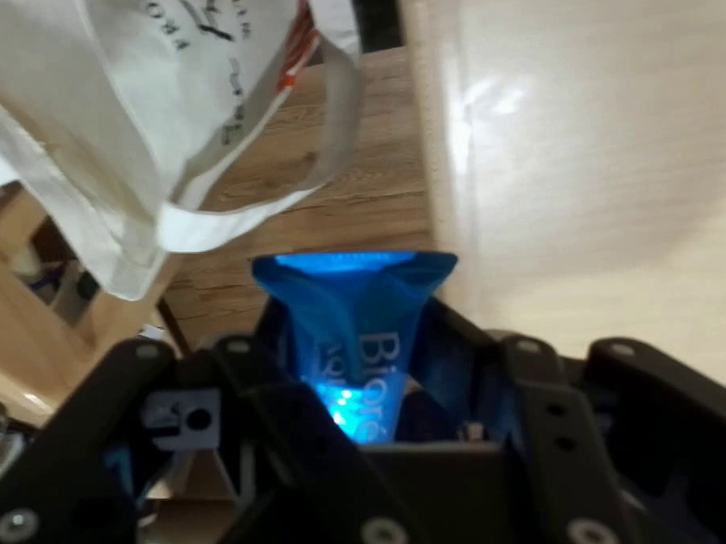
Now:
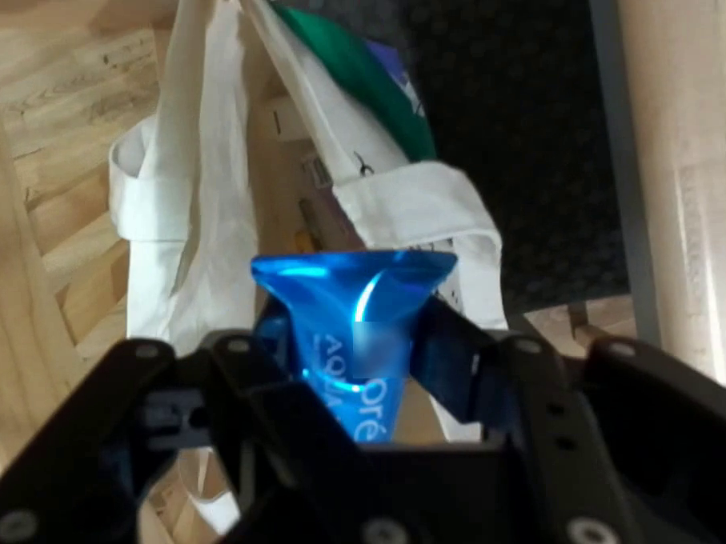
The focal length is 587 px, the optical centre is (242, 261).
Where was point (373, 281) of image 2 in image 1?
moved
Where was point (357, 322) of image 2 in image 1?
moved
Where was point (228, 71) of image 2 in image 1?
out of view
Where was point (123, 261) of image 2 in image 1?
out of view
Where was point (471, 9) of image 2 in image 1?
out of view
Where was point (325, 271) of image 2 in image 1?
moved
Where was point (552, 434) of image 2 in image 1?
on the gripper
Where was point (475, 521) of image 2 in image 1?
on the gripper
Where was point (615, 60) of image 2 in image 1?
out of view
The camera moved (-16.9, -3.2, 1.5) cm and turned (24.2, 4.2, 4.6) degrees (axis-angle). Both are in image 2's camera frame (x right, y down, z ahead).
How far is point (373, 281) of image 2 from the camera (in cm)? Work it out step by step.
Match in image 1: it moved, so can't triangulate
Depth by eye: about 14.1 cm
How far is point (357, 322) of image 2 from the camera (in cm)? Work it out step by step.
Match in image 1: it moved, so can't triangulate
Depth by eye: about 14.4 cm
